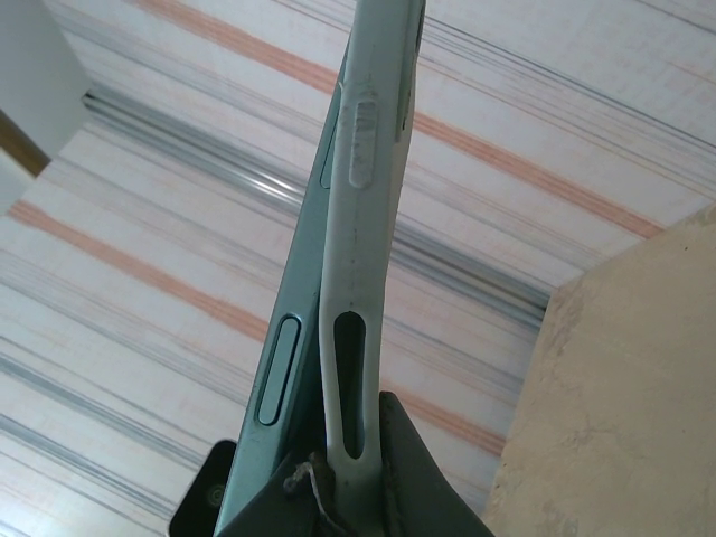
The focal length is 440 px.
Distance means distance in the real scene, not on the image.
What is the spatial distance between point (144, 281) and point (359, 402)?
0.78 m

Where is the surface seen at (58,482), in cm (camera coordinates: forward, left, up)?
(65.1, 44.2, -32.3)

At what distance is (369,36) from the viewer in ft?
0.32

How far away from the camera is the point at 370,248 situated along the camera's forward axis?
8.5cm

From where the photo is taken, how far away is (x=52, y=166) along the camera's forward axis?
2.685 ft

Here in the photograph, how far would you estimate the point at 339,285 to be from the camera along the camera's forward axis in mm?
83

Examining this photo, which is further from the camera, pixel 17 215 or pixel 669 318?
pixel 17 215

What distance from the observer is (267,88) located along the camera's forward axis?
63.2cm

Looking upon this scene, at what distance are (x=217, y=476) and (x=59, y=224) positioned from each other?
0.78 meters

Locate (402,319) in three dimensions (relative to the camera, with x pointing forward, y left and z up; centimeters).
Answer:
(78.3, -8.3, -9.5)

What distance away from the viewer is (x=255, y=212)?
2.713 ft

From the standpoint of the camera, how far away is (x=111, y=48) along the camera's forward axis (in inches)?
28.27

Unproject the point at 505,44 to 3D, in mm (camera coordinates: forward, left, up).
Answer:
(413, -141, 209)

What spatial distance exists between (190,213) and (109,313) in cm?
22.3

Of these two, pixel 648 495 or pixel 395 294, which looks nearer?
pixel 648 495

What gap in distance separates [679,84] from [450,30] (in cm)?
20.6

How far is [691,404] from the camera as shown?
1.208ft

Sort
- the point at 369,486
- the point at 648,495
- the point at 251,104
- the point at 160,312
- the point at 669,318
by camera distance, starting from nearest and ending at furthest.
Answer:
1. the point at 369,486
2. the point at 648,495
3. the point at 669,318
4. the point at 251,104
5. the point at 160,312

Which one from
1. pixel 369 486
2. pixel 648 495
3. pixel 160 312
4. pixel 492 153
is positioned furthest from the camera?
pixel 160 312

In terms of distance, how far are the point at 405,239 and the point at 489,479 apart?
0.42 meters

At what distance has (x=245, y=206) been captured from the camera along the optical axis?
0.83 metres

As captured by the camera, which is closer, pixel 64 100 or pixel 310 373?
pixel 310 373

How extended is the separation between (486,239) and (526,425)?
0.949 ft
